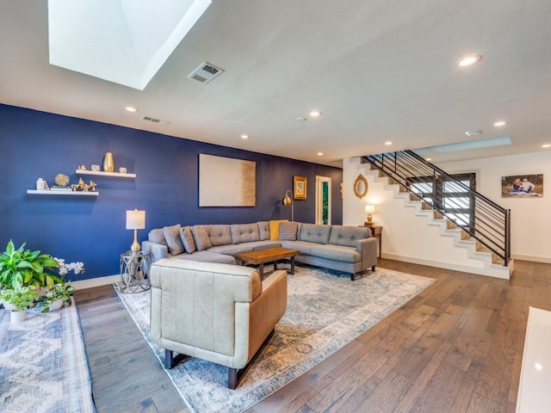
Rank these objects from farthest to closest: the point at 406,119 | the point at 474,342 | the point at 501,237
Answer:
the point at 501,237 → the point at 406,119 → the point at 474,342

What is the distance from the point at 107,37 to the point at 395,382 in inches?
155

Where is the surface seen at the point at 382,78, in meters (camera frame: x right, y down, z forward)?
(1.04, -1.24, 2.47)

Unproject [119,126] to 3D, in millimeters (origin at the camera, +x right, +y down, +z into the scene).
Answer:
(-2564, -1307, 4176)

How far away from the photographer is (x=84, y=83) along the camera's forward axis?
2.63 m

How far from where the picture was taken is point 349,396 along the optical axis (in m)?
1.71

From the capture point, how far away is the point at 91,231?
12.9ft

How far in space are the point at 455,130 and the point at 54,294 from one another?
6.09 metres

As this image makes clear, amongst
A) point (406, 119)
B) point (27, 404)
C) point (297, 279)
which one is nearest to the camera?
point (27, 404)

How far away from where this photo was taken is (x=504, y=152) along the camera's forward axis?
5.75 m

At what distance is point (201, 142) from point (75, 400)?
4.40 metres

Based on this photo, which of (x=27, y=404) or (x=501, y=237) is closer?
(x=27, y=404)

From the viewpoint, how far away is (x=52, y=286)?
10.00 feet

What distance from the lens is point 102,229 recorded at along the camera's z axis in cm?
402

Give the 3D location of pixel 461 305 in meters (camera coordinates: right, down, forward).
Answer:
(2.39, 1.27, 3.27)

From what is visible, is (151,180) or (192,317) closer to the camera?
(192,317)

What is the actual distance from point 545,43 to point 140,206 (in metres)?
5.19

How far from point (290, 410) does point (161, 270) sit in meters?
1.25

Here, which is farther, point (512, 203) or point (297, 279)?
point (512, 203)

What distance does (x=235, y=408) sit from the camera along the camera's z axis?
1592 millimetres

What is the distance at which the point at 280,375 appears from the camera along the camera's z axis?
1.89 m

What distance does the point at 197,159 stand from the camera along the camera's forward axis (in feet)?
17.0

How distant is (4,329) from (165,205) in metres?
2.62
